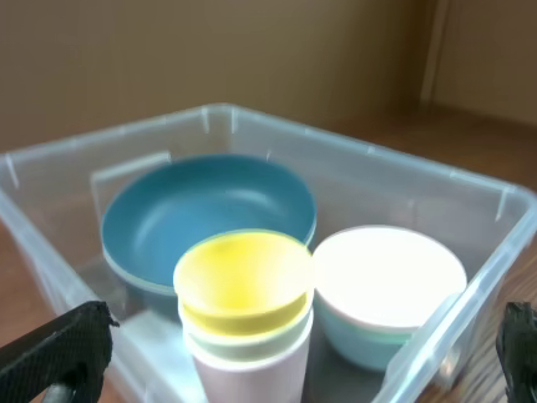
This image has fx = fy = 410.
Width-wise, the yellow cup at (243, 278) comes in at three inches.
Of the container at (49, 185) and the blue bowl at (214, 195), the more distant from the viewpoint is the blue bowl.
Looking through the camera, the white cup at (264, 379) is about eight inches away.
